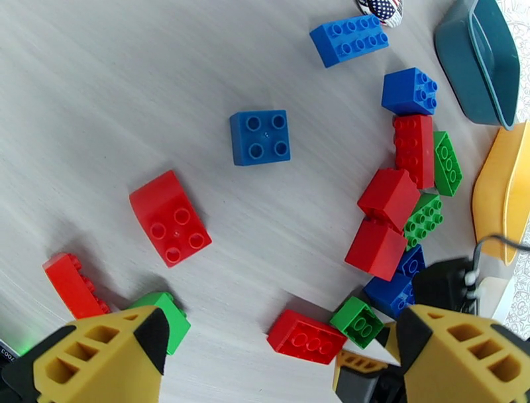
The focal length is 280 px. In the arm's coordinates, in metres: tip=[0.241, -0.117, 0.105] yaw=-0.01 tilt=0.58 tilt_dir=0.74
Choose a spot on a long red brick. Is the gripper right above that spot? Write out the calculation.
Long red brick: pixel (306, 338)
Where the gripper would land: (208, 258)
Gap right in the image ~ 0.066 m
Gap up in the image ~ -0.069 m
Image right, in the arm's axes = (cos(yaw), sin(yaw)) = (cos(-0.01), sin(-0.01)) = (1.000, -0.010)
Image up, in the arm's axes = (-sin(yaw), cos(yaw)) = (0.010, 1.000)
Move = gap right * image right + gap up * image up = 0.066 * (1.000, -0.010) + (-0.069) * (0.010, 1.000) = (0.065, -0.070) m
Target = tip + move = (0.241, -0.117) + (0.065, -0.070) = (0.306, -0.187) m
Distance to move = sqrt(0.065**2 + (-0.070)**2) = 0.096 m
Lined up (within 0.02 m)? 0.096 >= 0.02, so no
